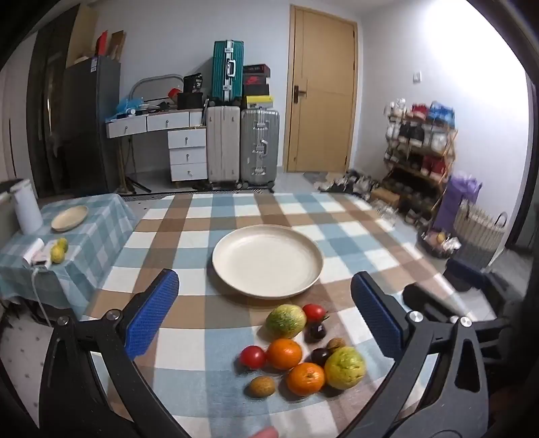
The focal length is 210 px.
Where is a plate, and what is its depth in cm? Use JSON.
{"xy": [268, 262], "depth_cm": 37.9}
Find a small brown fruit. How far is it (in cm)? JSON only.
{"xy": [262, 386], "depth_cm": 15.8}
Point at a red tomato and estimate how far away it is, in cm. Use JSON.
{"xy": [253, 356], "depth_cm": 19.2}
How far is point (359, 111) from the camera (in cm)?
233.3
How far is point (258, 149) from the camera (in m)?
1.82
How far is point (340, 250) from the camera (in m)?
0.42
